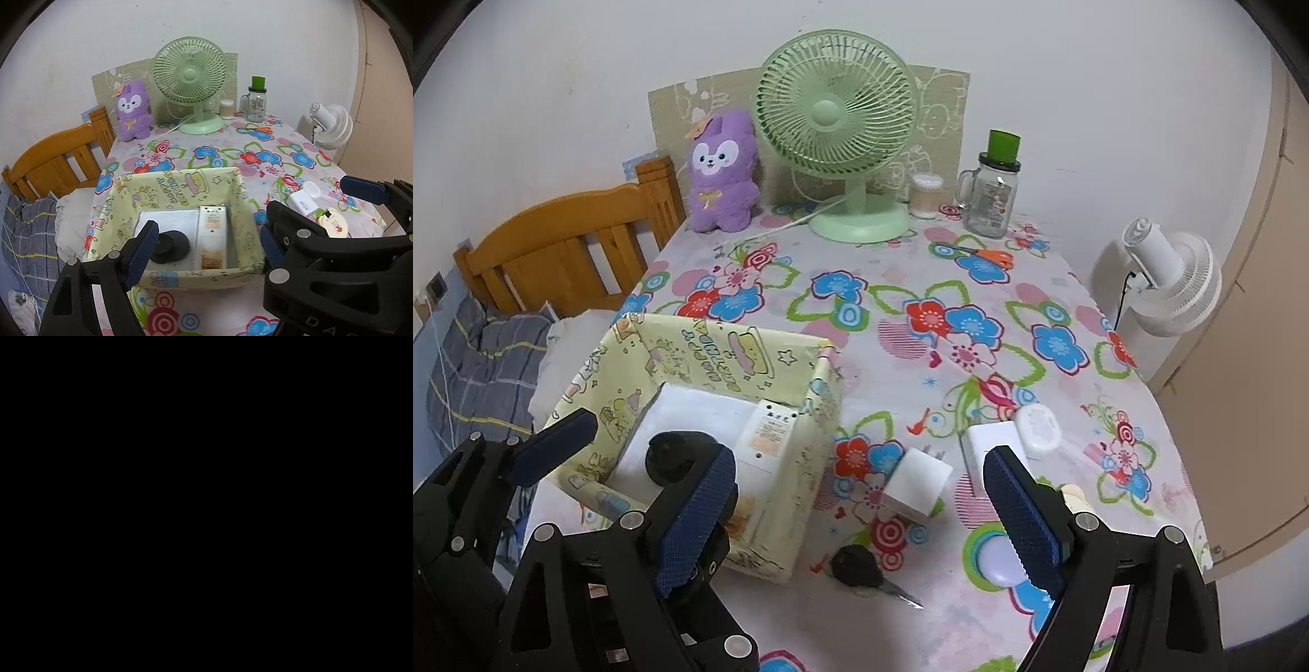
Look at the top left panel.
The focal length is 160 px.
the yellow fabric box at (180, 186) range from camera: 24.5 centimetres.
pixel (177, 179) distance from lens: 23.7 centimetres.
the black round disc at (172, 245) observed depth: 22.7 centimetres.
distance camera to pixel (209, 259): 19.8 centimetres.
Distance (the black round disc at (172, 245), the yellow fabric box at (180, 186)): 9.5 centimetres.
